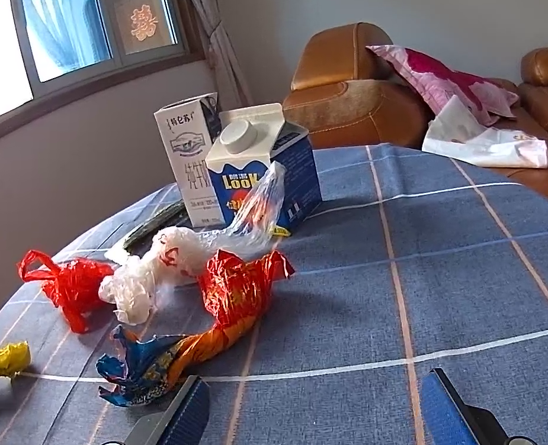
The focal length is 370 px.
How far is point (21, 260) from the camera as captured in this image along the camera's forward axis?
1203mm

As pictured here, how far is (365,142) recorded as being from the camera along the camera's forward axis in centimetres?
107.3

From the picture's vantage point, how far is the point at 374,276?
23.7cm

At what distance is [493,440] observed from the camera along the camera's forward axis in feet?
0.204

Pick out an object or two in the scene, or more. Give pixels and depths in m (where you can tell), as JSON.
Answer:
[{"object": "blue-orange wrapper", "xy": [151, 364], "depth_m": 0.188}, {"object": "blue plaid tablecloth", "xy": [465, 281], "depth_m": 0.203}, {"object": "red foil wrapper", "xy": [240, 281], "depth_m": 0.229}, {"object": "window", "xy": [38, 3]}]

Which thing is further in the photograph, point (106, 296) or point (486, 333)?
point (106, 296)

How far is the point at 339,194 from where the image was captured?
36.4cm

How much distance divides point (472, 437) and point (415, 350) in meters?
0.110

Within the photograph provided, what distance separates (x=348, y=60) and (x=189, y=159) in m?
1.082

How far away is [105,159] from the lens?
1635 mm

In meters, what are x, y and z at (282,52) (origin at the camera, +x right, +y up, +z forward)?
(0.037, 1.230, 2.431)

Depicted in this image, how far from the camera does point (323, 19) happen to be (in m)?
2.237

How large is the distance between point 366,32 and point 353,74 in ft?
1.255

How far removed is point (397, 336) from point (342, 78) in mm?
1179

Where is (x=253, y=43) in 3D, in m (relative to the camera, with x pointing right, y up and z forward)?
(-0.171, 1.316, 2.449)

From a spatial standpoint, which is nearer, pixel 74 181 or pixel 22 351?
pixel 22 351

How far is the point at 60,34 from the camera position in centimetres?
141.1

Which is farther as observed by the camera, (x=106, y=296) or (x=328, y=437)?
(x=106, y=296)
